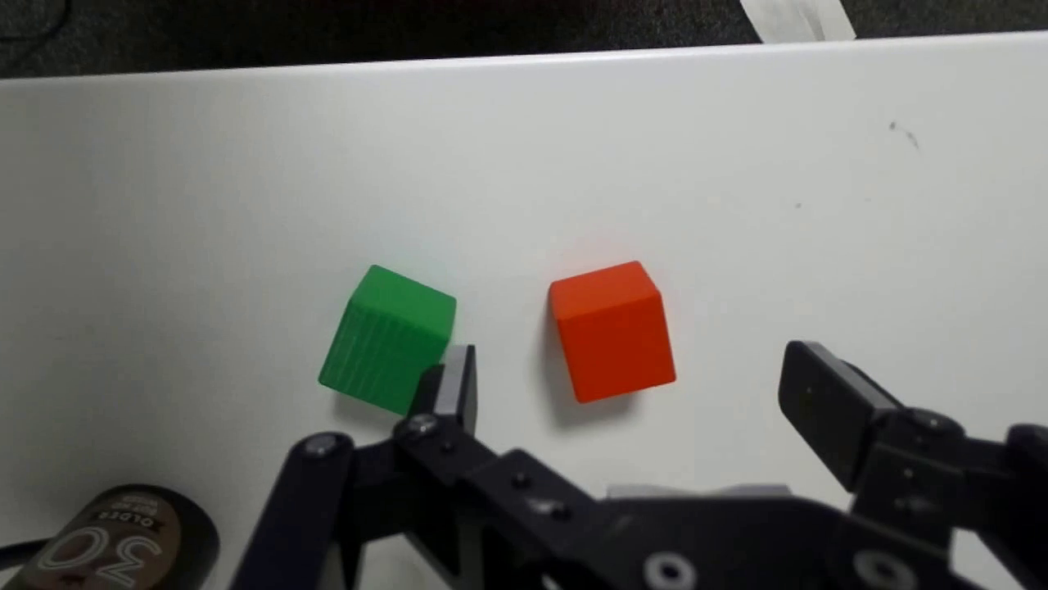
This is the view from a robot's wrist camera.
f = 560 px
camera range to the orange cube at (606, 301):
25.9 cm
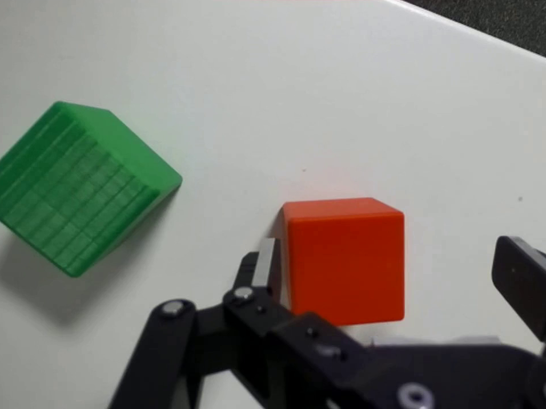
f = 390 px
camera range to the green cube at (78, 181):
14.5 cm
